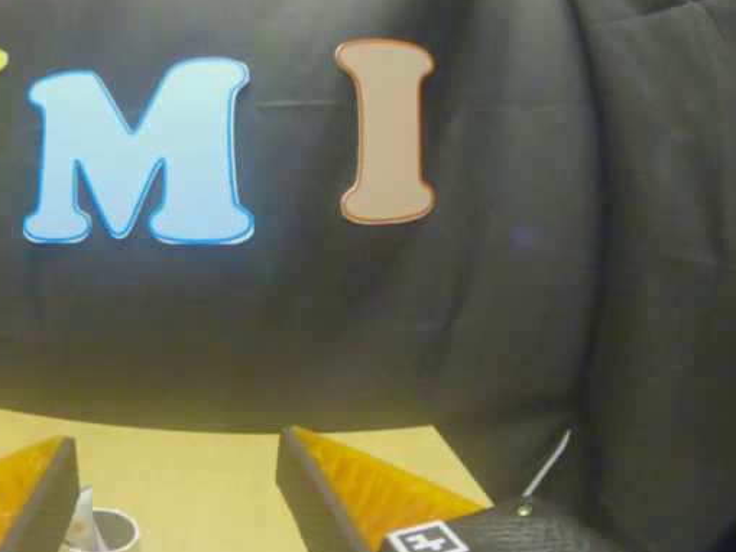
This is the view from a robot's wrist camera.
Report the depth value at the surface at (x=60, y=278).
Close to 62.7 centimetres.
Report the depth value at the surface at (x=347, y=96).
Close to 66.5 centimetres.
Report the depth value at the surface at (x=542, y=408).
Close to 78.3 centimetres.
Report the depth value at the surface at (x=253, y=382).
Close to 69.3 centimetres.
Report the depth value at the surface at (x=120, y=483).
Close to 52.0 centimetres.
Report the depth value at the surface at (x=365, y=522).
Close to 9.7 centimetres.
